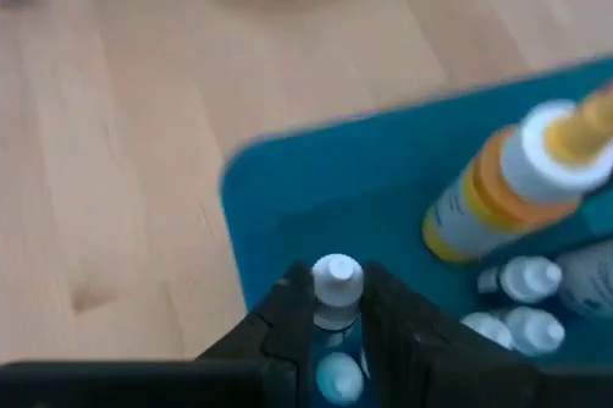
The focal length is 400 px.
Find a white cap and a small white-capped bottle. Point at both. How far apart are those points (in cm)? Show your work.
White cap: pixel (537, 330), depth ~ 14.6 cm
Small white-capped bottle: pixel (524, 280), depth ~ 15.6 cm
Gap in the image plane ~ 1.7 cm
Depth gap = 15.6 - 14.6 = 1.0 cm
Straight-line distance = sqrt(gap in the image plane**2 + depth gap**2) = sqrt(1.7**2 + 1.0**2) = 2.0 cm
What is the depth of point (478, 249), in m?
0.167
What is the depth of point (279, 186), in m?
0.181
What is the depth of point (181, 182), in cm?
21.2
